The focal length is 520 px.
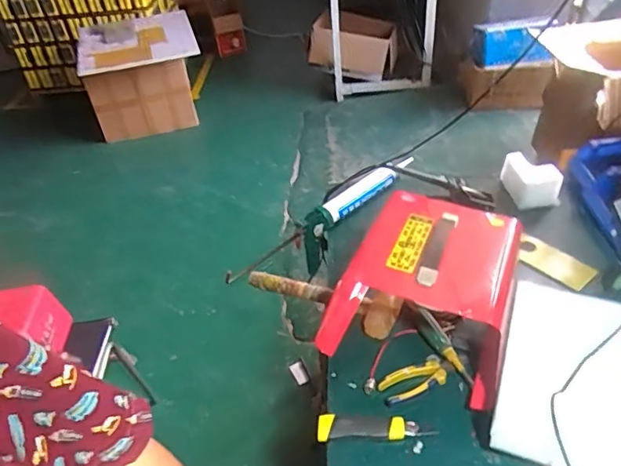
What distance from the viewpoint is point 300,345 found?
176.0 cm

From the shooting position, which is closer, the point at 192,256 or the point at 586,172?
the point at 586,172

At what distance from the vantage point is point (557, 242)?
108.9 cm

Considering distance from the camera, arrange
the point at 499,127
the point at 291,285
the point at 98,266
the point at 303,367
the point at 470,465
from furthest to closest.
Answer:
1. the point at 499,127
2. the point at 98,266
3. the point at 303,367
4. the point at 291,285
5. the point at 470,465

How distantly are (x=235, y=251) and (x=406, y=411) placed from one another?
1459 mm

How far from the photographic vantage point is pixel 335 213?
110.8 cm

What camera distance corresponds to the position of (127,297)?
6.403 feet

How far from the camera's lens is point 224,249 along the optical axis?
214.4 centimetres

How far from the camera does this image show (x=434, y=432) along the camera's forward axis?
2.483 ft

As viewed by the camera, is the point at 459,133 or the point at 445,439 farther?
the point at 459,133

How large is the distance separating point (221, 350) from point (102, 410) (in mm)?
1562

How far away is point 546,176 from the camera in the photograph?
1098 millimetres

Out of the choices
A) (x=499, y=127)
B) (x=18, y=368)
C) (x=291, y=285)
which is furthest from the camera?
(x=499, y=127)

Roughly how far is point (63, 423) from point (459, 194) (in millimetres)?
957

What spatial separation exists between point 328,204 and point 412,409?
47.4 centimetres

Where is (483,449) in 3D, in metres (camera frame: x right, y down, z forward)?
(0.247, 0.309, 0.738)

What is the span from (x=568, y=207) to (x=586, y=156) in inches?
5.26

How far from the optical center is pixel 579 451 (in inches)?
26.29

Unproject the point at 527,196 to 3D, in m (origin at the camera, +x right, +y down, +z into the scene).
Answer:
(0.464, -0.078, 1.106)

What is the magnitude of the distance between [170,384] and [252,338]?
30.7cm

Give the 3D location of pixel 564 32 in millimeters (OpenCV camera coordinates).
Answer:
(711, -561, 1447)

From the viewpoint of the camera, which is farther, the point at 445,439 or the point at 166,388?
the point at 166,388

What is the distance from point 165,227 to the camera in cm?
237.4
